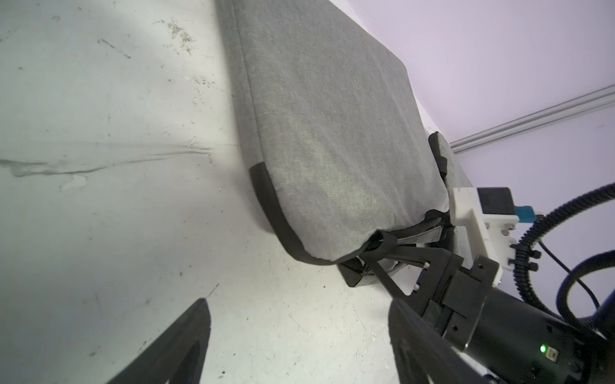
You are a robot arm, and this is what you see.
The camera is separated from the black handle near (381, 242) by 8.3 inches.
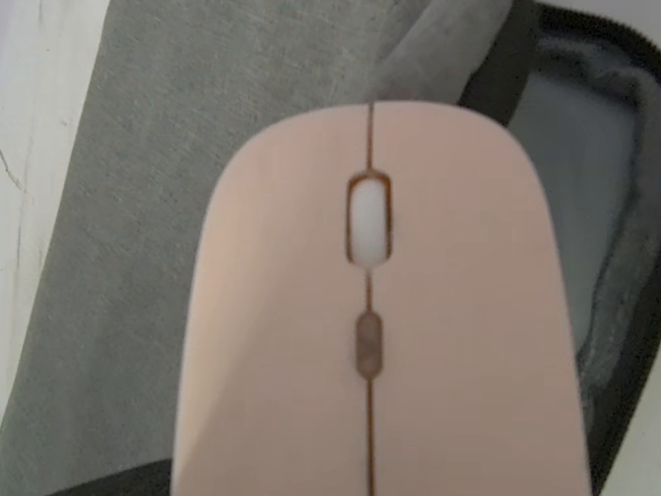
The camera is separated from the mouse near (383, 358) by 3.5 inches.
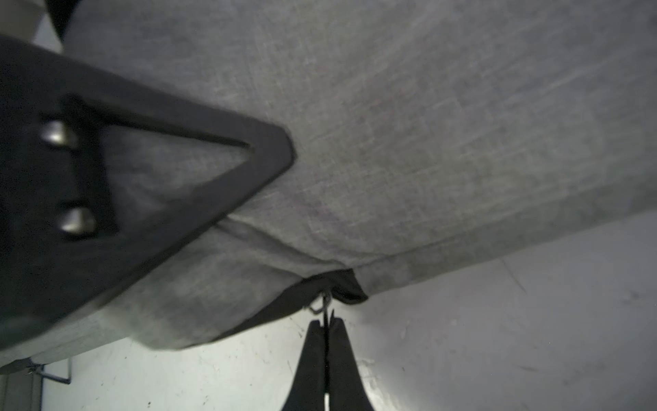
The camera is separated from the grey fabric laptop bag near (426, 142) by 2.8 inches.
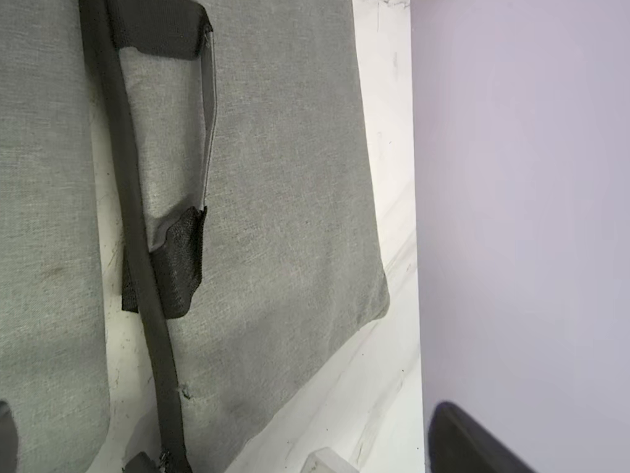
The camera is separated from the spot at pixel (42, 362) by 6.8 inches.
